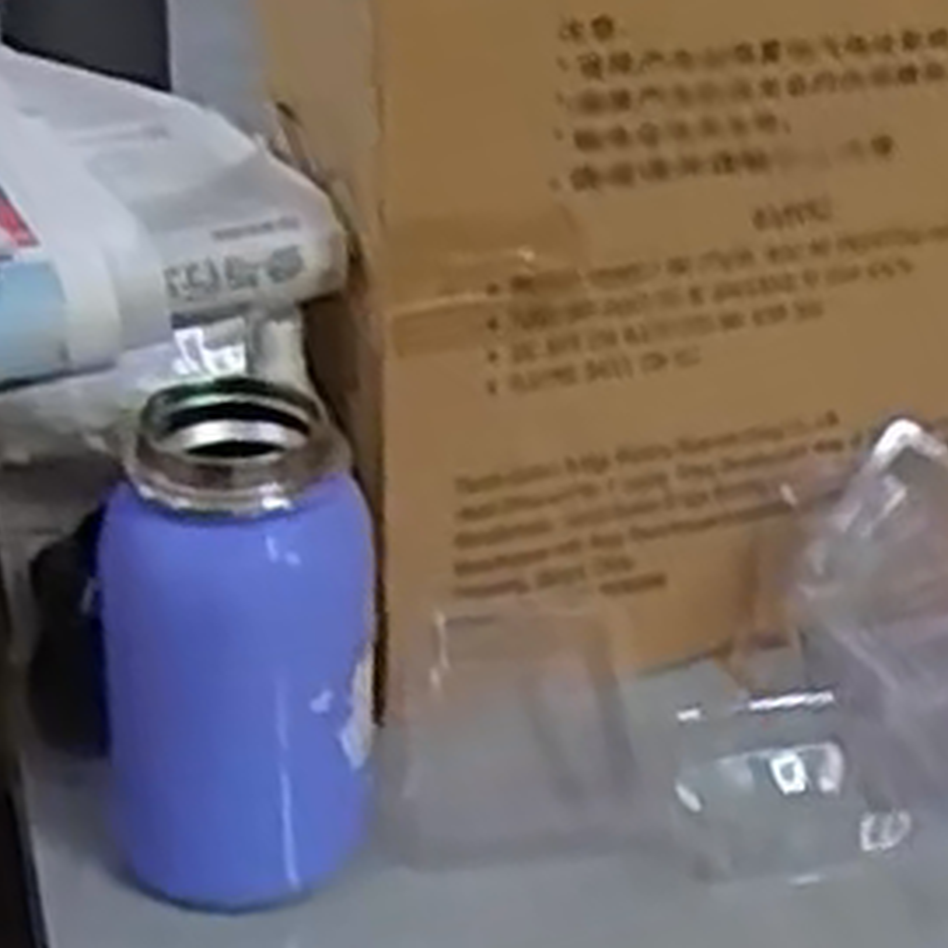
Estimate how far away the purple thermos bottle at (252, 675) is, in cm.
56.5
